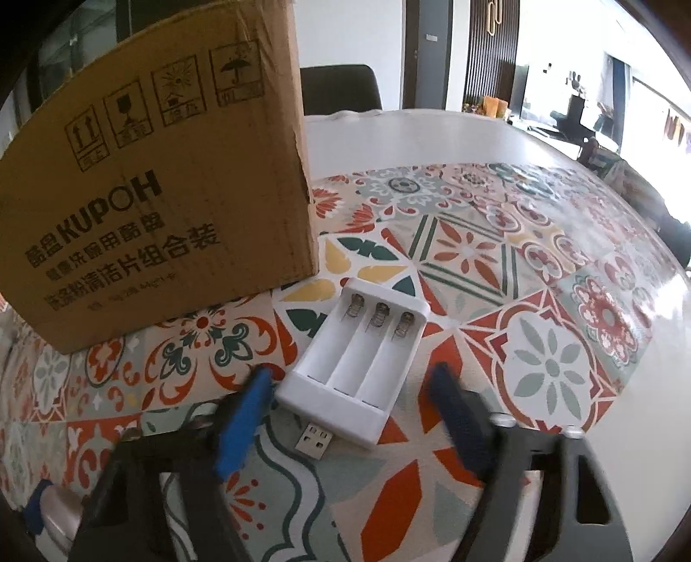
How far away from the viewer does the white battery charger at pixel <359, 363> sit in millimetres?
About 117 mm from the camera.
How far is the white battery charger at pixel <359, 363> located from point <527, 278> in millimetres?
Close to 136 mm.
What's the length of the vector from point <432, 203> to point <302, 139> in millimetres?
Close to 151 mm.
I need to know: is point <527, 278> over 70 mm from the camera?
Yes
